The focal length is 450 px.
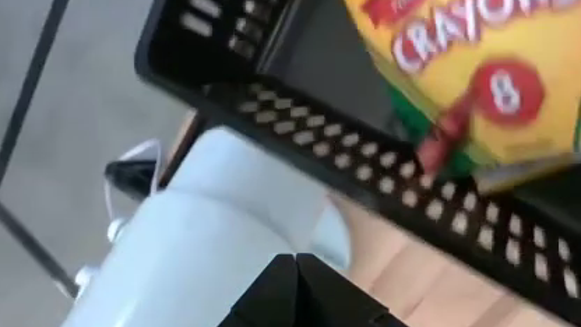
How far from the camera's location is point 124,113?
1.381 m

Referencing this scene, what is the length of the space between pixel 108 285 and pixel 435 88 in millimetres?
160

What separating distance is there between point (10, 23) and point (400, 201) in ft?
6.038

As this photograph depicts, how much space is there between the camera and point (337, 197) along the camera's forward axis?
0.330m

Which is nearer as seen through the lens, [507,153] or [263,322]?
[263,322]

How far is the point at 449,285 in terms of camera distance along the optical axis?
11.80 inches

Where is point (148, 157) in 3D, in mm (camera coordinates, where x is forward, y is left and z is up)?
(402, 129, 6)

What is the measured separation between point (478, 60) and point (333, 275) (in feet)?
0.222

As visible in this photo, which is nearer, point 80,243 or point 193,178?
point 193,178

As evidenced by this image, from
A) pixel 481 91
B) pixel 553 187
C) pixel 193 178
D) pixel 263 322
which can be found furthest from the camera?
pixel 193 178

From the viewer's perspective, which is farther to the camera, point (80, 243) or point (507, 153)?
point (80, 243)

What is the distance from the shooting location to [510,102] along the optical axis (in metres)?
0.118

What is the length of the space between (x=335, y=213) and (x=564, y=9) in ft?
0.758

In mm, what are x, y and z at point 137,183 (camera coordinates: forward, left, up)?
(368, 128, -17)

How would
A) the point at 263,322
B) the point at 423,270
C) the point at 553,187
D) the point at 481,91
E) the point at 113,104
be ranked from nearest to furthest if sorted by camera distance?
1. the point at 263,322
2. the point at 481,91
3. the point at 553,187
4. the point at 423,270
5. the point at 113,104

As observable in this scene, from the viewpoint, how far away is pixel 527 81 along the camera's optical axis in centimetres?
11.3

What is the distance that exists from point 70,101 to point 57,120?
0.091 meters

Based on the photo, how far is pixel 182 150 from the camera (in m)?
0.362

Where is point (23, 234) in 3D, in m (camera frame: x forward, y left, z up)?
(1.585, 0.999, -0.261)

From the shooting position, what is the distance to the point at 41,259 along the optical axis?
155.5cm

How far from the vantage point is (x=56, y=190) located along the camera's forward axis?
59.39 inches

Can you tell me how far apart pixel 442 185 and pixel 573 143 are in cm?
3.9

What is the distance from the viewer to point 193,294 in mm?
195
